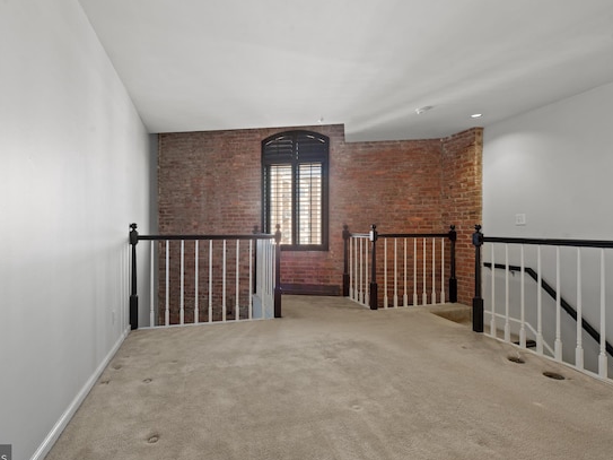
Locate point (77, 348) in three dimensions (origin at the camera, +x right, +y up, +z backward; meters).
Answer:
(-1.38, -0.71, -1.78)

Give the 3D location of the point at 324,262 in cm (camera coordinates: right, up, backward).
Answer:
(29, -54, -504)

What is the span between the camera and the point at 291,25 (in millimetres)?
2154

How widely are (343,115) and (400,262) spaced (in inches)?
95.9

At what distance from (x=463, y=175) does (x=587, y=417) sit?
3571mm

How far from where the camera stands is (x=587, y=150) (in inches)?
130

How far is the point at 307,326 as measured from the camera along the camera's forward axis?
3292mm

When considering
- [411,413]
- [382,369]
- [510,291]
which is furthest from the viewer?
[510,291]

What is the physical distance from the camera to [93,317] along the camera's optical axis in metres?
2.06

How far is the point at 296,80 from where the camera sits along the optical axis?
2971 mm

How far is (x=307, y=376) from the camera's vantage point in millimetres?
2095

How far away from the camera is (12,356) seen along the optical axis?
1.18 m

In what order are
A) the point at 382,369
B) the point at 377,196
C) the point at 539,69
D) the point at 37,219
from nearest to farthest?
the point at 37,219 < the point at 382,369 < the point at 539,69 < the point at 377,196

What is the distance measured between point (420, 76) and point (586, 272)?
267 centimetres

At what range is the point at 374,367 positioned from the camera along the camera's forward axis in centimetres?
226

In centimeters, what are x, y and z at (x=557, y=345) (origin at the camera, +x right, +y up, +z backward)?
(193, -89, -244)

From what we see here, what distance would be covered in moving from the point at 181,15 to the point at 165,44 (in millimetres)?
402

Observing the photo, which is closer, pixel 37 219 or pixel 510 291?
pixel 37 219

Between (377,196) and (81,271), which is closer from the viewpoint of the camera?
(81,271)

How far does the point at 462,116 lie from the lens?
3.98m

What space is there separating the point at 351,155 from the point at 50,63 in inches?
161

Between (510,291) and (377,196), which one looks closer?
(510,291)

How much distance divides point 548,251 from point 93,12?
482 centimetres
